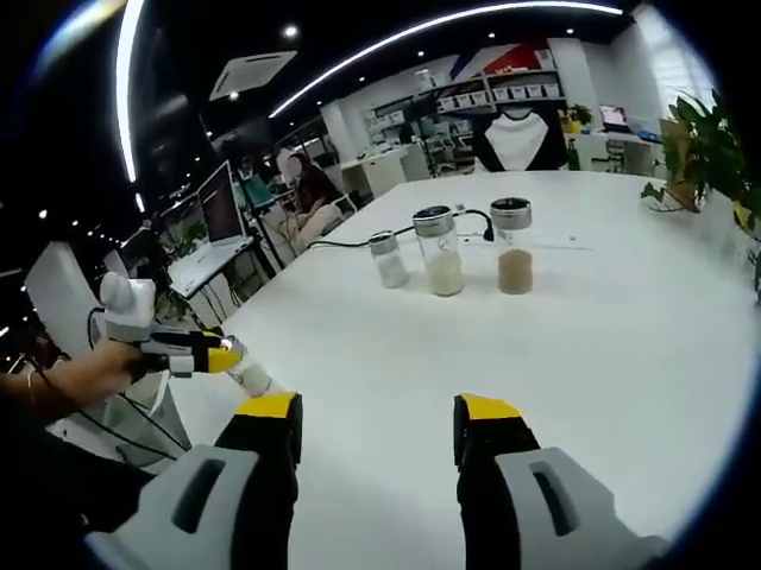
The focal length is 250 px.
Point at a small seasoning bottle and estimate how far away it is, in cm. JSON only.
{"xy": [384, 246], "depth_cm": 38.1}
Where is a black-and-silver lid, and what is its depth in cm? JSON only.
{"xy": [434, 220], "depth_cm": 30.2}
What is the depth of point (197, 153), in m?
3.383
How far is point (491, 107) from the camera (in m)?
3.312
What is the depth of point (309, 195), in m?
2.209
